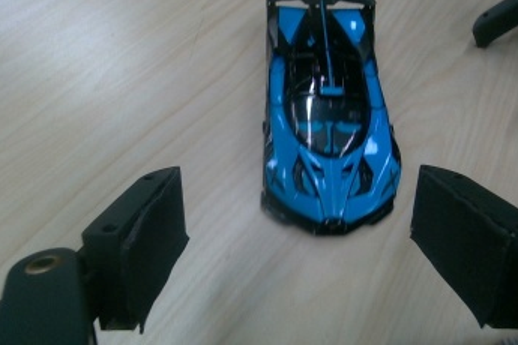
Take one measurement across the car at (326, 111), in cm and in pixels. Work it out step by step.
True span ~ 6.3 cm
Opposite edges: (266, 111), (386, 111)
Span in the image = 386 - 266 = 120 px
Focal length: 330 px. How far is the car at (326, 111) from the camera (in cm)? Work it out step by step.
Depth = focal length * true span / span in the image = 330 * 6.3 / 120 = 17.3 cm
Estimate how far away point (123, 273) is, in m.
0.06
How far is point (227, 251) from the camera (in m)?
0.16
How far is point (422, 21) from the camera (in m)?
0.25
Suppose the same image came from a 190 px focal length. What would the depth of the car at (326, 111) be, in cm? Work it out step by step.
Depth = focal length * true span / span in the image = 190 * 6.3 / 120 = 10.0 cm
